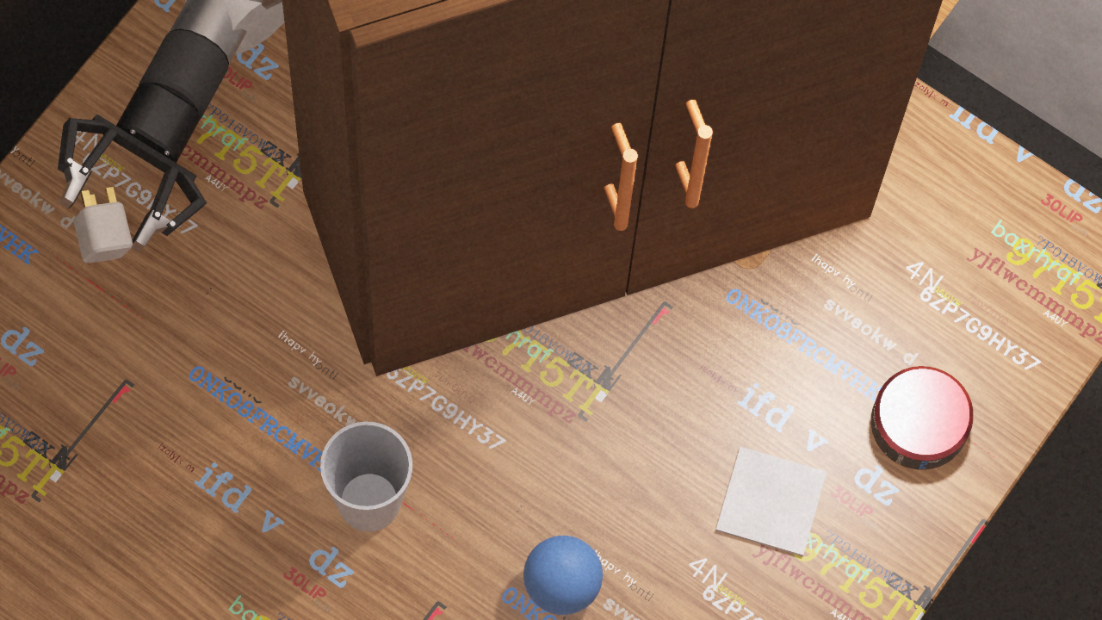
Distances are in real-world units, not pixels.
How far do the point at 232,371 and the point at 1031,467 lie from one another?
3.466 ft

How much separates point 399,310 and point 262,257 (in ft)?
0.73

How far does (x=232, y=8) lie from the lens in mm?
2876

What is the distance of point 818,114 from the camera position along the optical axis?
104.14 inches

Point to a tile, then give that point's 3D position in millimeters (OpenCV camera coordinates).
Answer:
(771,501), at (189, 164, 2842)

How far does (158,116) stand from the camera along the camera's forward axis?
2.83 metres

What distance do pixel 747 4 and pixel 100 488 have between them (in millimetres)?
785

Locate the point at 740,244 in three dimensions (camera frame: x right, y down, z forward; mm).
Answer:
(164, -57, 2879)

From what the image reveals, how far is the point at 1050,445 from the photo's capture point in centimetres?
357.3

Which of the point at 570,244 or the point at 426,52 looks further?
the point at 570,244

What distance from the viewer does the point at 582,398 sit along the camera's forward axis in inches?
113.12

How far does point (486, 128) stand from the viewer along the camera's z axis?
2.43 metres

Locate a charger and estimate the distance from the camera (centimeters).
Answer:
(102,228), 278.1 centimeters

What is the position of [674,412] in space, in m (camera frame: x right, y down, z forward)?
(0.107, 0.089, 2.871)

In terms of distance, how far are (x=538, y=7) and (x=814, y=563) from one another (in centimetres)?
74.7

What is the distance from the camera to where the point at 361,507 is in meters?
2.72

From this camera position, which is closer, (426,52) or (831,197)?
(426,52)

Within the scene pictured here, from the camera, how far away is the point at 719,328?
2898mm

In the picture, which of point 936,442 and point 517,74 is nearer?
point 517,74
